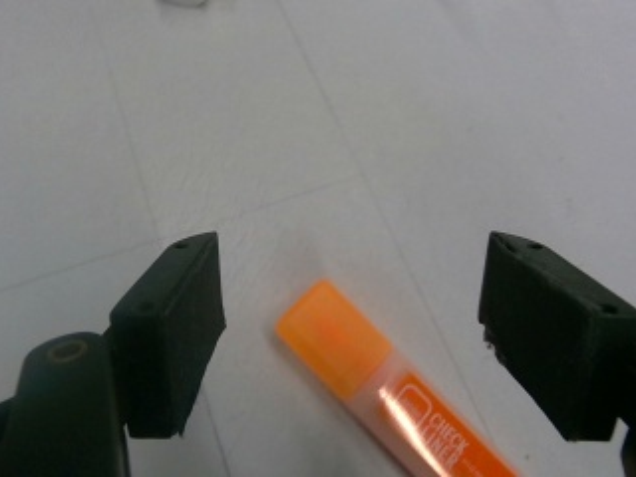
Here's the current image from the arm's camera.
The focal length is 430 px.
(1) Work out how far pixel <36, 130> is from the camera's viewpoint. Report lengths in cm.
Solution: 18.8 centimeters.
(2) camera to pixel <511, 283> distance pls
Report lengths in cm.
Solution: 8.8 centimeters.
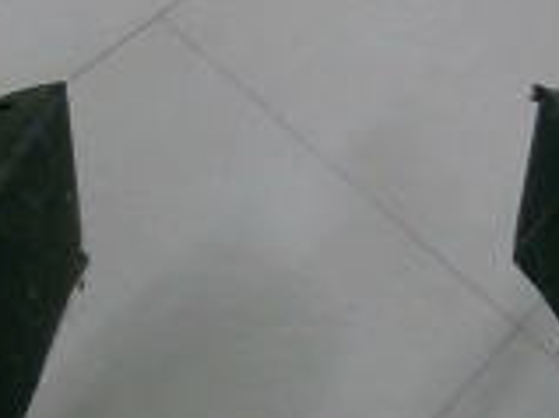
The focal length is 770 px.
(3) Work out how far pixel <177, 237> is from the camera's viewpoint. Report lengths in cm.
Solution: 13.5 centimeters.
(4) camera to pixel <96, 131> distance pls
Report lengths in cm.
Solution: 14.4 centimeters.
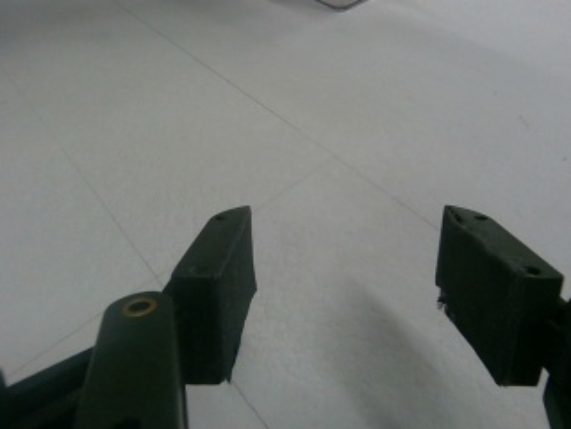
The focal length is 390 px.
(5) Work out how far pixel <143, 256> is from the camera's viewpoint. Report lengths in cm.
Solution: 15.4 centimeters.
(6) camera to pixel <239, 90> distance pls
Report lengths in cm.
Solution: 21.8 centimeters.
